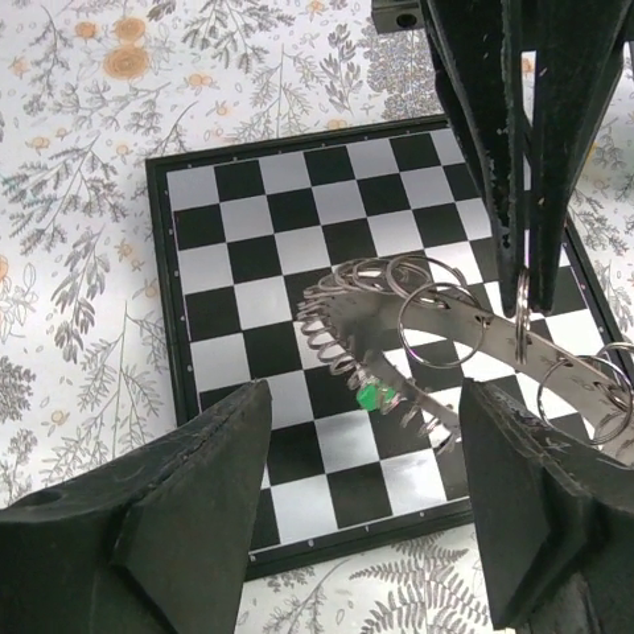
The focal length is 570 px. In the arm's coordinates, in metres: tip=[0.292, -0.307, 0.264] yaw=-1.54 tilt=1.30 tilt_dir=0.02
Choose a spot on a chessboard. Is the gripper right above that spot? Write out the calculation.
Chessboard: at (291, 205)
Where the gripper would land: (349, 504)
Gap right in the picture ≈ -0.048 m
Gap up in the picture ≈ 0.218 m
Picture right, in the arm's axes = (cos(yaw), sin(yaw)) = (cos(-1.54), sin(-1.54)) = (0.031, -1.000)
Picture up, in the arm's axes = (-sin(yaw), cos(yaw)) = (1.000, 0.031)
Move = gap right · picture right + gap up · picture up = -0.048 · (0.031, -1.000) + 0.218 · (1.000, 0.031) = (0.217, 0.055) m
Target = tip + move = (0.292, -0.307) + (0.217, 0.055) = (0.509, -0.252) m
Distance to move = √(0.217² + 0.055²) = 0.224 m
Lined up (within 0.02 m)? 0.224 ≥ 0.02, so no
